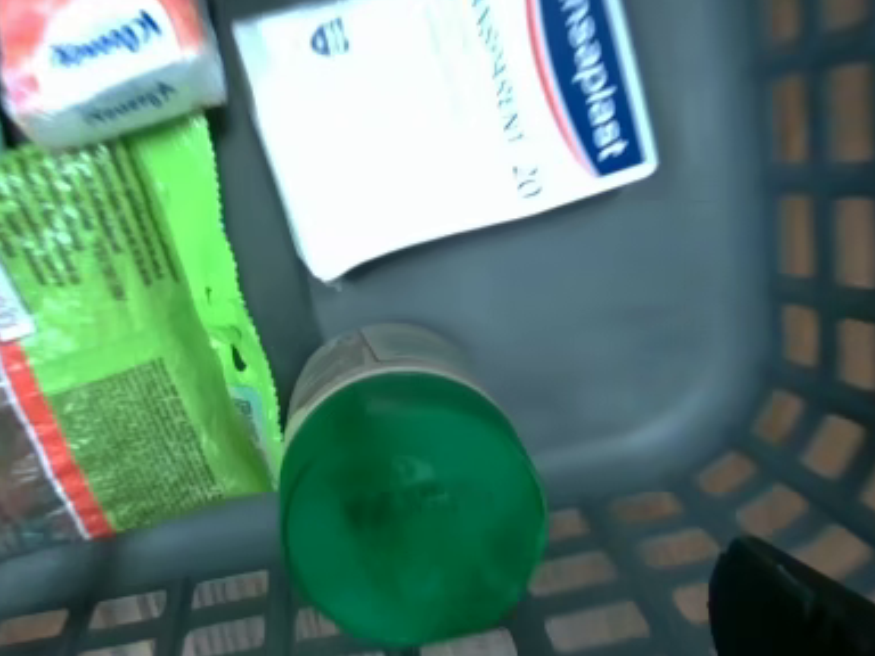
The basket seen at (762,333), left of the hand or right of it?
right
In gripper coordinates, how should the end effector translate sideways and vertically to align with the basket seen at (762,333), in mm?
right by 141; down by 38
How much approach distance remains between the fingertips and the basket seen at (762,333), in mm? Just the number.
146
